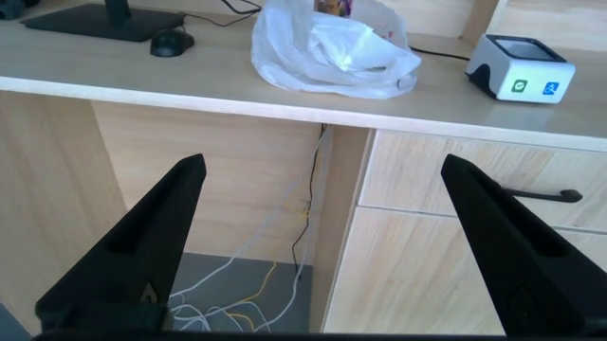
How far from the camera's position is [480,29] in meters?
0.668

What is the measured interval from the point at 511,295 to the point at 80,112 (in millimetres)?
1060

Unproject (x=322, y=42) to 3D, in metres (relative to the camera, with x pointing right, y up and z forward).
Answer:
(0.017, 0.131, 0.300)

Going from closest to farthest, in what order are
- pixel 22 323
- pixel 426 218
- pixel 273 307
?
pixel 426 218 → pixel 22 323 → pixel 273 307

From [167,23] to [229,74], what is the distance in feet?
0.924

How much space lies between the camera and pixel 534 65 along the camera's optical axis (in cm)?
41.2

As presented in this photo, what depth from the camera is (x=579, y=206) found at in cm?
44.8

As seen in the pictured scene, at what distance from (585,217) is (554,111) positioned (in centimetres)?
17.5

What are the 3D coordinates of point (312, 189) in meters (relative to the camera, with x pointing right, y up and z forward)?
(0.024, -0.046, 0.993)

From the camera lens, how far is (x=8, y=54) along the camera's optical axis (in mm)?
431

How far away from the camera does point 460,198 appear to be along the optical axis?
11.9 cm

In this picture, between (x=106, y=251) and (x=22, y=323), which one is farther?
(x=22, y=323)

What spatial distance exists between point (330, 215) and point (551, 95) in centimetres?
47.8

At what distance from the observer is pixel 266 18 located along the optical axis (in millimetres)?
412

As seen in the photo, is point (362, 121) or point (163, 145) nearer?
point (362, 121)

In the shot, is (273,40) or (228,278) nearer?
(273,40)

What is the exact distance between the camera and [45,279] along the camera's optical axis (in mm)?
846

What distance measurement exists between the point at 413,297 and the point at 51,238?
37.33 inches

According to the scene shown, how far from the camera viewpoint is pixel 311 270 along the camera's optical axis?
121.5 centimetres

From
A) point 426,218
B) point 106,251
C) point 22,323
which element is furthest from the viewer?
point 22,323

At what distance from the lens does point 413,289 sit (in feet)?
1.906

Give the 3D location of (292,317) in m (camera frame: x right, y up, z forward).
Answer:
(-0.045, -0.506, 1.092)

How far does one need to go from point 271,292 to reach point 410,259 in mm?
743
